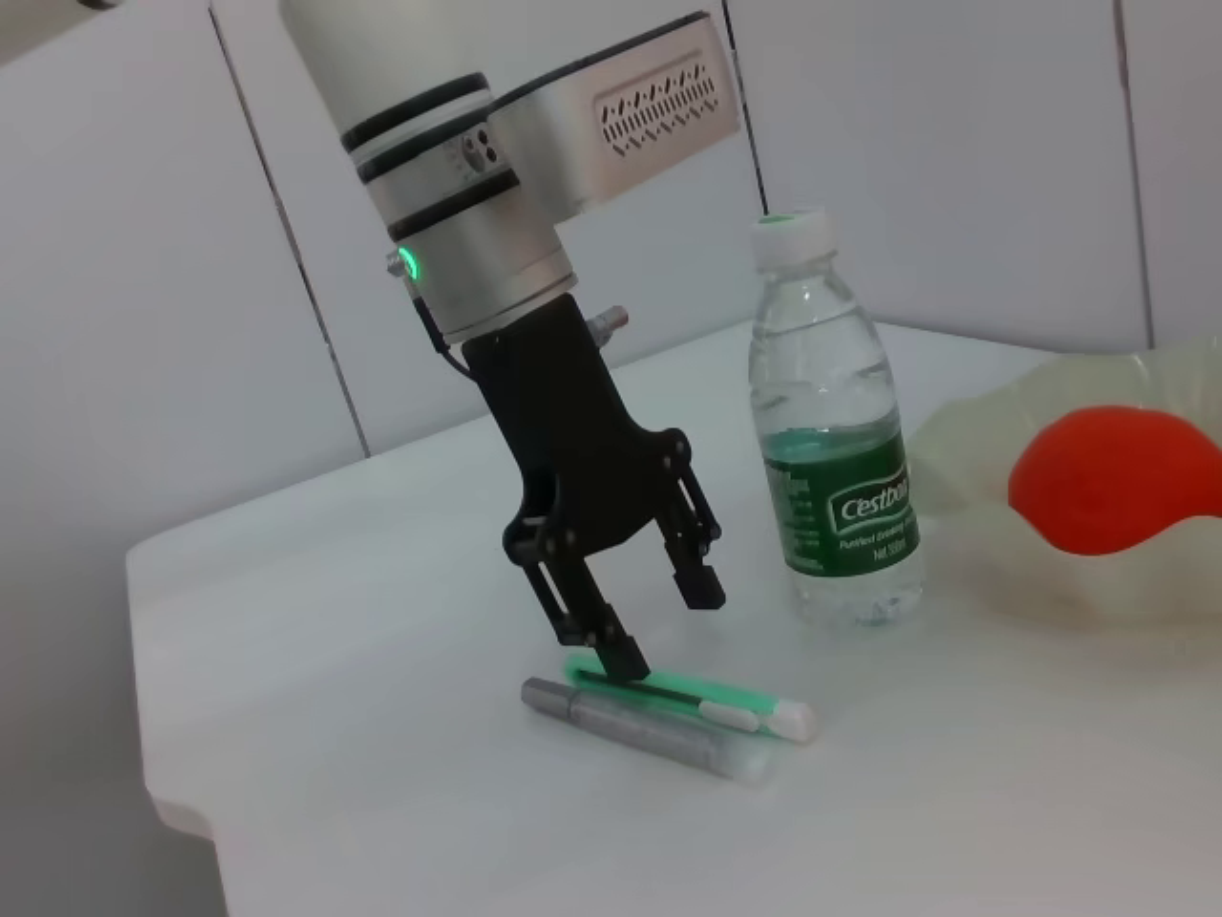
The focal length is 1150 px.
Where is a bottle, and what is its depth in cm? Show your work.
Pixel: (825, 409)
Endpoints: (792, 216), (862, 623)
Span in the image = sqrt((862 - 792)^2 + (623 - 216)^2) = 413 px
Actual span: about 17.5 cm
Distance = focal length * actual span / span in the image = 1150 * 17.5 / 413 = 48.7 cm
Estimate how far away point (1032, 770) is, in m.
0.39
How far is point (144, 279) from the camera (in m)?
0.86
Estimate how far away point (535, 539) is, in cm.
42.6
